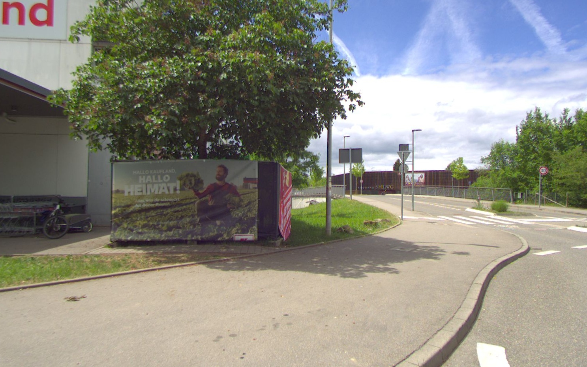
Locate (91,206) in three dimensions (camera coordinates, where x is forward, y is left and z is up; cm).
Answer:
(1535, 805, -86)

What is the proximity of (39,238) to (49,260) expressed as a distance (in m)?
5.02

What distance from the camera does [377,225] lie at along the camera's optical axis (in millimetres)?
14499

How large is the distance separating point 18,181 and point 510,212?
25401 millimetres

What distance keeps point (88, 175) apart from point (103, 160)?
0.82 metres

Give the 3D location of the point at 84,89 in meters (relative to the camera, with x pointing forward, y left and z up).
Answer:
(9.12, 4.93, 2.12)

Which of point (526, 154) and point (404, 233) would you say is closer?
point (404, 233)

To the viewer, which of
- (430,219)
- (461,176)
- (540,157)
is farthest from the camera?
(461,176)

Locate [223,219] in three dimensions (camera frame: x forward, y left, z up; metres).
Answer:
(9.50, 1.72, -0.84)

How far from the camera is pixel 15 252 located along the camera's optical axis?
28.3 feet

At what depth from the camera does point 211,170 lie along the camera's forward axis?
9.51 metres

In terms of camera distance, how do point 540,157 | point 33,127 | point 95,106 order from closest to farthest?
1. point 95,106
2. point 33,127
3. point 540,157

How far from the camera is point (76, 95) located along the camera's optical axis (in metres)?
9.34

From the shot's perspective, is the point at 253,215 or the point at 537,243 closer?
the point at 253,215

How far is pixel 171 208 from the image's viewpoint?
935cm

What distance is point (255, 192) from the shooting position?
9.68 meters

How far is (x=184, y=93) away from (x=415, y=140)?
20282mm

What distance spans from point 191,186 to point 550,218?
20.2m

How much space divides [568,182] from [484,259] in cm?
3062

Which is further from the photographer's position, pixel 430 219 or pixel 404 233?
pixel 430 219

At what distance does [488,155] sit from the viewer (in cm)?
4210

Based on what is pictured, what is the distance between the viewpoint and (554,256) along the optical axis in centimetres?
966

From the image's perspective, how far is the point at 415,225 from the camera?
1586 cm
